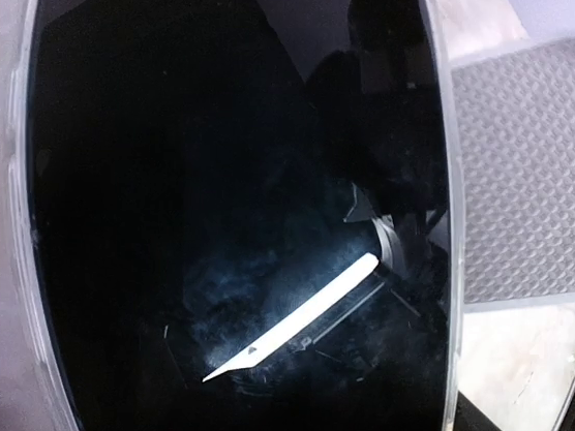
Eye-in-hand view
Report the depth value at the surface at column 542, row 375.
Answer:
20.9 centimetres
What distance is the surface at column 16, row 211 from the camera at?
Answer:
8.4 centimetres
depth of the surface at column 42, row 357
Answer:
8.2 centimetres
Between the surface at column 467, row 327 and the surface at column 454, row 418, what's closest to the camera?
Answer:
the surface at column 454, row 418
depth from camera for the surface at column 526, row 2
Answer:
30.0 centimetres
